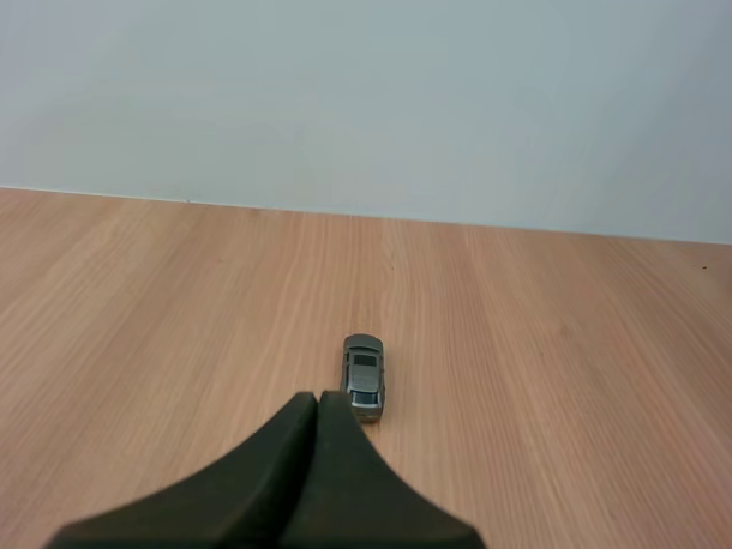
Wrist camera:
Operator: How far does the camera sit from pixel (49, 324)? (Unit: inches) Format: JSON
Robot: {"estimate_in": 12.7}
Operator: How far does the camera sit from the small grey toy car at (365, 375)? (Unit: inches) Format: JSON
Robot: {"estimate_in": 10.9}
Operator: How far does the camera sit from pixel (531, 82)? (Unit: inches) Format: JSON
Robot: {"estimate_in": 16.3}
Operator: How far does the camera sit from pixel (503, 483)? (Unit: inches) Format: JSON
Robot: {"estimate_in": 9.7}
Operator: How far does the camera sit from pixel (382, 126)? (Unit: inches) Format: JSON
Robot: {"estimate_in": 17.3}
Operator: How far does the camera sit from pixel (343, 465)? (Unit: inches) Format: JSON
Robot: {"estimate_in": 3.0}
